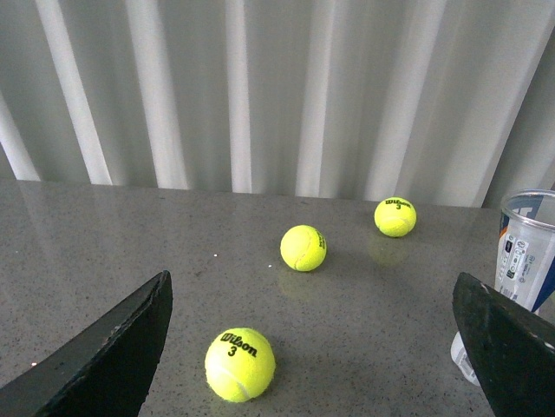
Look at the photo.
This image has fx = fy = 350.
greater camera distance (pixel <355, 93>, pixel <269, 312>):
pixel <355, 93>
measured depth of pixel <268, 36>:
565 millimetres
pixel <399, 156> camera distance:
661 millimetres
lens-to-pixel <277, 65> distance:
597 millimetres
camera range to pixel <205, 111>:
661 millimetres
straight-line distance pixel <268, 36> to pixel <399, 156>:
322 millimetres
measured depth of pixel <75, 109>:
632 millimetres
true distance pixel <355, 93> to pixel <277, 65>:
148 millimetres
